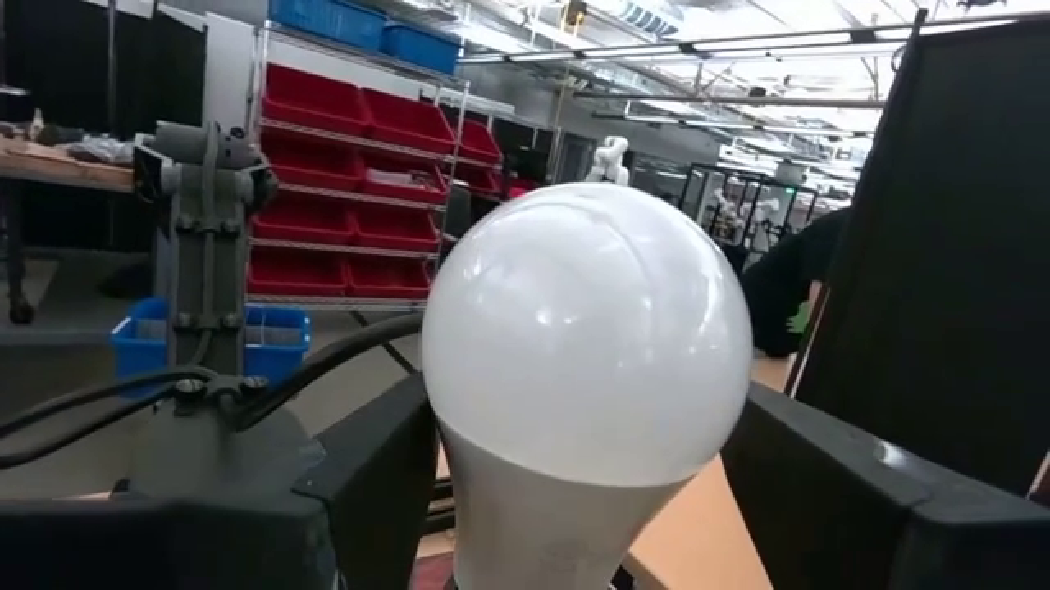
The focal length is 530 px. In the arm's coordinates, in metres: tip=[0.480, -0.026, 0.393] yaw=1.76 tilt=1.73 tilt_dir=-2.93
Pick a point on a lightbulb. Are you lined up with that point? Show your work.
Lightbulb: pixel (586, 351)
Going straight down, the gripper lands at: (579, 387)
Error right in the image ≈ -0.004 m
Error up in the image ≈ -0.025 m (measured parallel to the ground, though from here the point appears above the landing spot)
Image right, in the arm's axes = (cos(yaw), sin(yaw)) = (cos(1.76), sin(1.76)) = (-0.188, 0.982)
Image up, in the arm's axes = (-sin(yaw), cos(yaw)) = (-0.982, -0.188)
Move = error right × image right + error up × image up = -0.004 × (-0.188, 0.982) + (-0.025) × (-0.982, -0.188) = (0.025, 0.001) m
New position = tip + move = (0.480, -0.026) + (0.025, 0.001) = (0.505, -0.025) m
Distance to move = √(0.025² + 0.001²) = 0.025 m
Lined up (within 0.02 m)? 0.025 ≥ 0.02, so no
